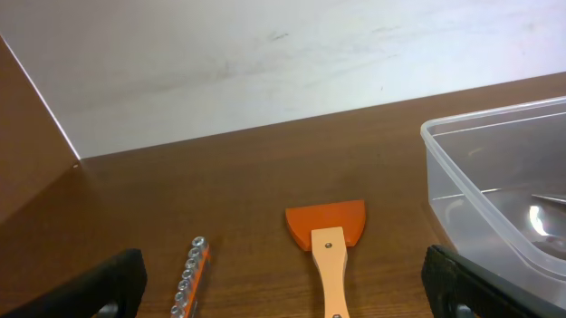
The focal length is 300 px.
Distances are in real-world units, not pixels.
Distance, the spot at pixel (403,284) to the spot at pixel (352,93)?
42.0 cm
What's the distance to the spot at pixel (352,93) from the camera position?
60.0 cm
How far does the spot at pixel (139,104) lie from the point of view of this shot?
62.9 cm
